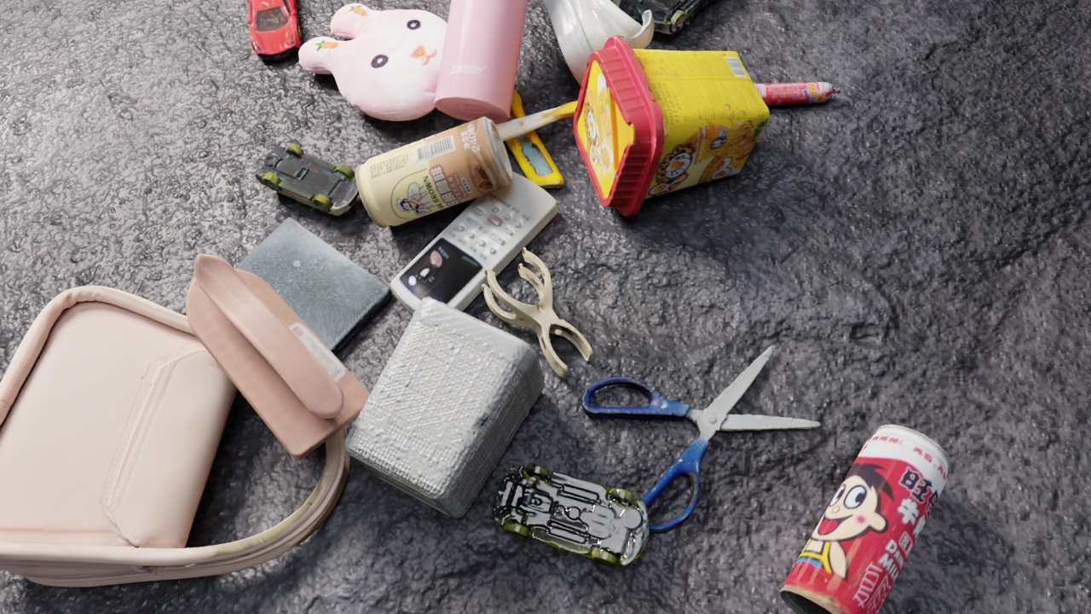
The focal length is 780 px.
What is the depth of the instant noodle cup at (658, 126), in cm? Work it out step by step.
Edges: (572, 125), (766, 123)
Physical size ≈ 15.6 cm
Apparent size = √((766 - 572)² + (125 - 123)²) = 194 px
Distance from the camera = focal length · physical size / apparent size = 780 · 15.6 / 194 = 62.7 cm
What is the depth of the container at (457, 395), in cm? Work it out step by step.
Edges: (493, 326), (402, 491)
Physical size ≈ 12.9 cm
Apparent size = √((493 - 402)² + (491 - 326)²) = 188 px
Distance from the camera = focal length · physical size / apparent size = 780 · 12.9 / 188 = 53.5 cm
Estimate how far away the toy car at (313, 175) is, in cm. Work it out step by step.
Edges: (264, 158), (357, 197)
Physical size ≈ 8.6 cm
Apparent size = √((357 - 264)² + (197 - 158)²) = 101 px
Distance from the camera = focal length · physical size / apparent size = 780 · 8.6 / 101 = 66.4 cm
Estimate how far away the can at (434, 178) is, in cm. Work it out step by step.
Edges: (361, 199), (504, 147)
Physical size ≈ 12.3 cm
Apparent size = √((504 - 361)² + (199 - 147)²) = 152 px
Distance from the camera = focal length · physical size / apparent size = 780 · 12.3 / 152 = 63.1 cm
